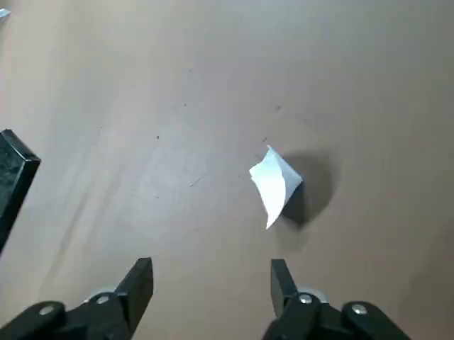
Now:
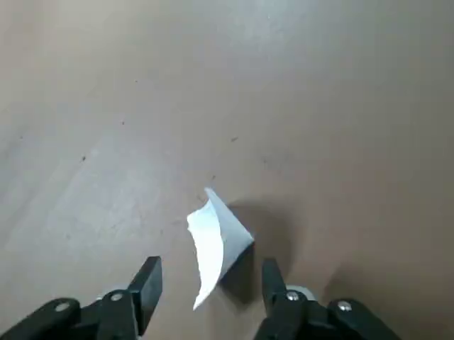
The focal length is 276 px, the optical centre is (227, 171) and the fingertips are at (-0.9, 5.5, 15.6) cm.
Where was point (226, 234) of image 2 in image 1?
[285, 175]
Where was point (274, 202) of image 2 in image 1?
[316, 151]
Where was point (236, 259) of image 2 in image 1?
[291, 195]
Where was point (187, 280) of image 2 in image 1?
[256, 214]
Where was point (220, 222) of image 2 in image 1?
[282, 169]
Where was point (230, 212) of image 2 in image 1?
[284, 161]
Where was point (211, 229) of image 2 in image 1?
[273, 175]
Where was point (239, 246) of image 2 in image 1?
[293, 184]
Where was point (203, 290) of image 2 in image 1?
[270, 217]
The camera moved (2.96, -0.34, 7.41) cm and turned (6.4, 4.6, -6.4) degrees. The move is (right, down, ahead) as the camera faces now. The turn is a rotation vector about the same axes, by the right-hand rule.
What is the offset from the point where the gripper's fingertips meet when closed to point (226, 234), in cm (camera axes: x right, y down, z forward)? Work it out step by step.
In image 1: (285, 175)
Lens distortion: small
Without the rotation = (285, 175) rotated by (-6.4, -4.6, 6.4) degrees = (260, 211)
Shift in x = 260 - 226 = 34 px
Pixels from centre = 260 - 227 = 33 px
Depth = (focal length × move right - pixels from centre × move ahead) / shift = (276 × 2.96 - 33 × 7.41) / 34 = (816.96 - 244.53) / 34 = 572.43 / 34 = 16.8 cm
Right of the camera = (x - centre x) × depth / focal length = (226 - 227) × 16.8 / 276 = -0.1 cm
Down from the camera = (y - centre y) × depth / focal length = (234 - 171) × 16.8 / 276 = 3.8 cm
From the fingertips = (right, down, depth) - fingertips = (-0.1, 3.8, 16.8) - (-0.9, 5.5, 15.6) = (0.8, -1.7, 1.2) cm
Would the fingertips close on that exact spot? maybe
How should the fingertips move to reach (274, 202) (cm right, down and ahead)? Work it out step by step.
In image 1: (316, 151)
Lens distortion: small, but the parallax is too slight for a reliable depth
Depth ≈ 19.8 cm
Right of the camera = (x - centre x) × depth / focal length = (274 - 227) × 19.8 / 276 = 3.4 cm
Down from the camera = (y - centre y) × depth / focal length = (202 - 171) × 19.8 / 276 = 2.2 cm
From the fingertips = (right, down, depth) - fingertips = (3.4, 2.2, 19.8) - (-0.9, 5.5, 15.6) = (4.3, -3.3, 4.2) cm
Would the fingertips close on that exact spot? no
